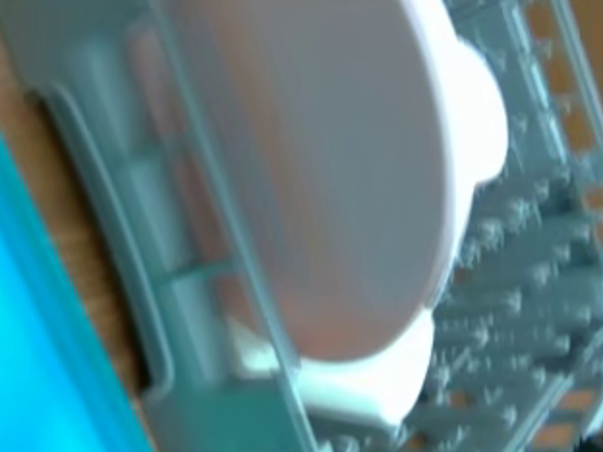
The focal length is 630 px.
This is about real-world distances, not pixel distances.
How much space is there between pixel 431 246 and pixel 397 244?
1.3 cm

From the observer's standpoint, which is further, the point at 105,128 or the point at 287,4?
the point at 105,128

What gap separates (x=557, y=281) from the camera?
619 millimetres

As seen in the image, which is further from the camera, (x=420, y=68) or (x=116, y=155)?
(x=116, y=155)

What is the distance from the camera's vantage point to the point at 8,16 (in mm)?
272

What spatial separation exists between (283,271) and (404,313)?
52 millimetres

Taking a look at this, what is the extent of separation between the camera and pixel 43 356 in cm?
26.7

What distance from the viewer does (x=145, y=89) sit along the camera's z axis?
0.248 m

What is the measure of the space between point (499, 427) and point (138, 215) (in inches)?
11.61

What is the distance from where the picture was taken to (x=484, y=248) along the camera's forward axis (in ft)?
1.817

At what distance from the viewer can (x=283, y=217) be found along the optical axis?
228 millimetres

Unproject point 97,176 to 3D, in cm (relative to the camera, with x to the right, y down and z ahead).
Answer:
(-8.9, -2.1, 26.9)

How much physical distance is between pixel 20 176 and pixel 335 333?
16.0 cm

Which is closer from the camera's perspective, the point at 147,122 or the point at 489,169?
the point at 147,122

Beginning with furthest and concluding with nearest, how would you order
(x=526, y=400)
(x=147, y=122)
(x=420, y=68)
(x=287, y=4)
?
(x=526, y=400) > (x=147, y=122) > (x=287, y=4) > (x=420, y=68)

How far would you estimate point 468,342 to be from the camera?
490mm

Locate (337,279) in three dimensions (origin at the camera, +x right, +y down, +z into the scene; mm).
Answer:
(12, 19, 222)

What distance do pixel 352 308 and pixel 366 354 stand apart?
1.8cm

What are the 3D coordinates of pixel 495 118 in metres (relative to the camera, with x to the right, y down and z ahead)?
(0.133, -0.073, 0.438)

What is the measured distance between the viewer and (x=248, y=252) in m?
0.238

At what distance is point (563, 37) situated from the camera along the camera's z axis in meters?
0.585

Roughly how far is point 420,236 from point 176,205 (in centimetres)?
11.0

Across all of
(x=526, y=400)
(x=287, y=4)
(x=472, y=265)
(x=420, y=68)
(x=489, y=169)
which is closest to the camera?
(x=420, y=68)
